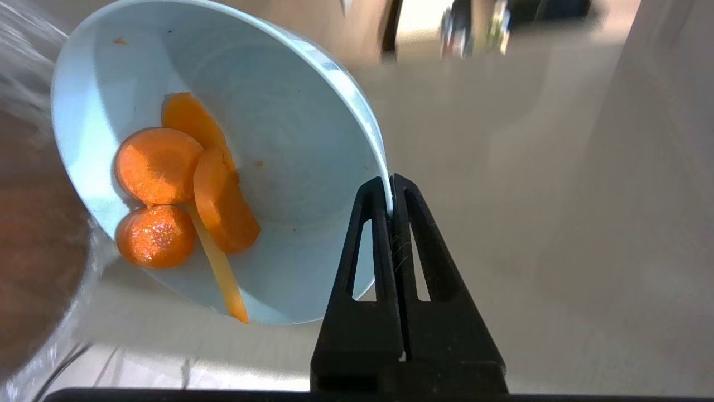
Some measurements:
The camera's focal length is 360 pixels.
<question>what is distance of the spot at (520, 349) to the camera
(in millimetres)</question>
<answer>402 millimetres</answer>
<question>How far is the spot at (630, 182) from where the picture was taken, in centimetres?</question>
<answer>48.1 centimetres</answer>
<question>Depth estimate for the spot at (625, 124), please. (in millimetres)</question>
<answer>517 millimetres</answer>
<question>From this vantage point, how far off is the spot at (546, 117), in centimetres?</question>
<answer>56.3 centimetres</answer>
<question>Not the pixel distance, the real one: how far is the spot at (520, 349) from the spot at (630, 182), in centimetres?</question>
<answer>28.0 centimetres</answer>
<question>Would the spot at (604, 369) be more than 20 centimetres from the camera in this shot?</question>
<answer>Yes</answer>
